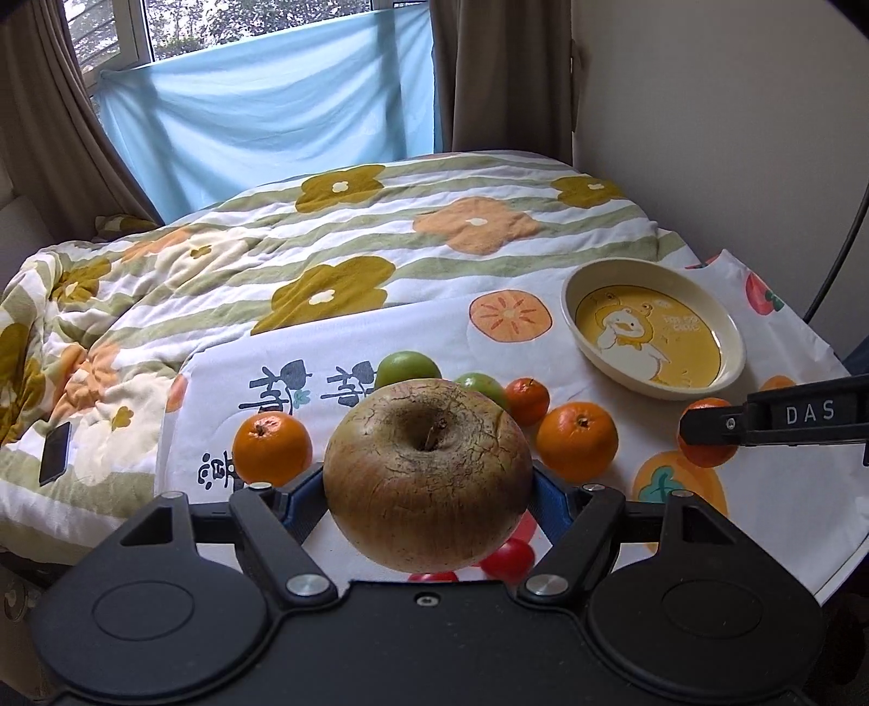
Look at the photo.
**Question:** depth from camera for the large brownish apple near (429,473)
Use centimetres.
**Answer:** The distance between the lens and the large brownish apple near (429,473) is 11.1 cm.

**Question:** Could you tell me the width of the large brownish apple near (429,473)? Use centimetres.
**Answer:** The large brownish apple near (429,473) measures 6.5 cm across.

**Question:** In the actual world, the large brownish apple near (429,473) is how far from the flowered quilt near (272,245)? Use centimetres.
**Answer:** A straight line from the large brownish apple near (429,473) to the flowered quilt near (272,245) would be 98.0 cm long.

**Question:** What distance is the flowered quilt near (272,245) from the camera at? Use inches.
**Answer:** The flowered quilt near (272,245) is at a depth of 36.8 in.

